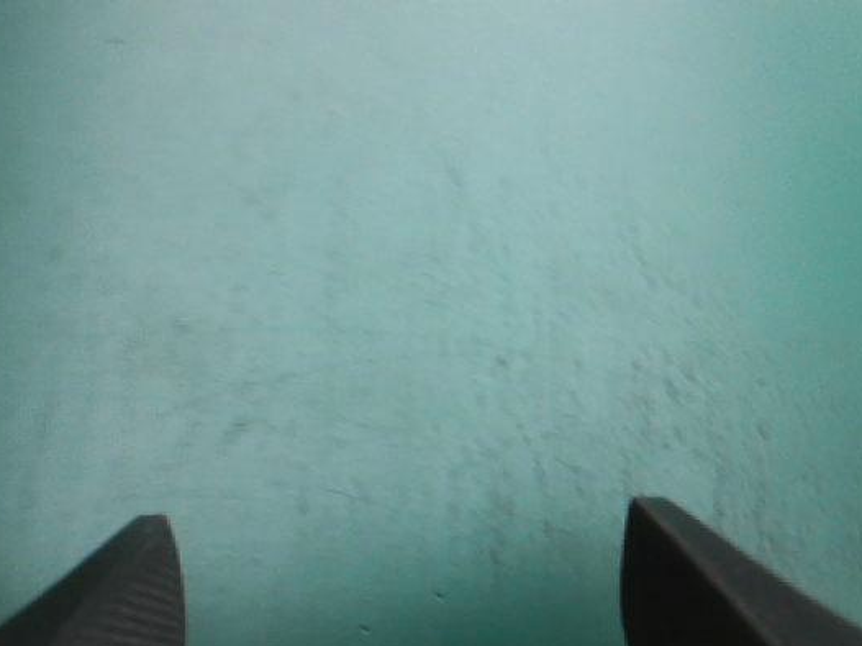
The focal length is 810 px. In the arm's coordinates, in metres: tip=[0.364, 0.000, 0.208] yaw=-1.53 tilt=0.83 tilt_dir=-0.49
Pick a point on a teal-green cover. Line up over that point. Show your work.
Teal-green cover: at (399, 248)
Going straight down, the gripper lands at: (160, 606)
Error right in the image ≈ 0.088 m
Error up in the image ≈ 0.139 m
Image right, in the arm's axes = (cos(yaw), sin(yaw)) = (cos(-1.53), sin(-1.53)) = (0.041, -0.999)
Image up, in the arm's axes = (-sin(yaw), cos(yaw)) = (0.999, 0.041)
Move = error right × image right + error up × image up = 0.088 × (0.041, -0.999) + 0.139 × (0.999, 0.041) = (0.142, -0.082) m
Target = tip + move = (0.364, 0.000) + (0.142, -0.082) = (0.506, -0.082) m
Length of the move = √(0.142² + (-0.082)²) = 0.164 m
Lined up already (within 0.02 m)? 0.164 ≥ 0.02, so no
